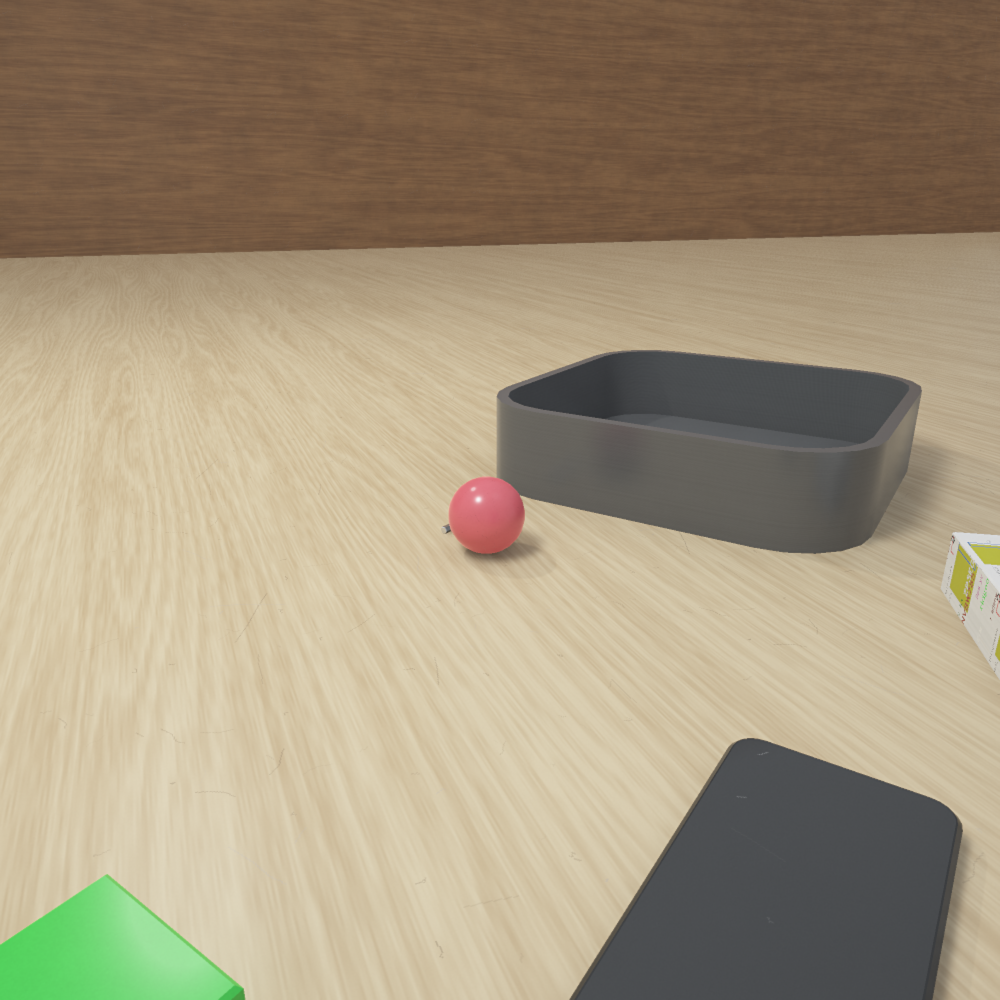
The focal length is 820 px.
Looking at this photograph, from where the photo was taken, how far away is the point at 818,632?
1.148 feet

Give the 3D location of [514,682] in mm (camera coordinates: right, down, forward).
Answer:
(6, 70, 314)

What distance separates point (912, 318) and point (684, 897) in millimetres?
1218

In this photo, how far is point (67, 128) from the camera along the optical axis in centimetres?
230.5

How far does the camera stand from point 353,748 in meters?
0.28

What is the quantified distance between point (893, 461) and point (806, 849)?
306 millimetres

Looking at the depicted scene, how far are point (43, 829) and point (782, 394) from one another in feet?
1.80

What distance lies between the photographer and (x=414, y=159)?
2703 mm

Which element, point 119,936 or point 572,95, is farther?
point 572,95

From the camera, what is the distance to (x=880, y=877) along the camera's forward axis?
0.21 metres

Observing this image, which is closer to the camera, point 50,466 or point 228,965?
point 228,965

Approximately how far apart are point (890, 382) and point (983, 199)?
3943 millimetres

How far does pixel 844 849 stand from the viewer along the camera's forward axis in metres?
0.22

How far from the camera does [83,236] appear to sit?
2405 millimetres

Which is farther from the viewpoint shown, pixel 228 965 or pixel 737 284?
pixel 737 284

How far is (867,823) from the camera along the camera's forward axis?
0.763 feet

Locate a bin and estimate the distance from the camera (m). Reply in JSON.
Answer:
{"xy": [707, 467], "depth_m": 0.434}

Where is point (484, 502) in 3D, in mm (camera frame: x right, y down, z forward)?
(-8, 1, 405)
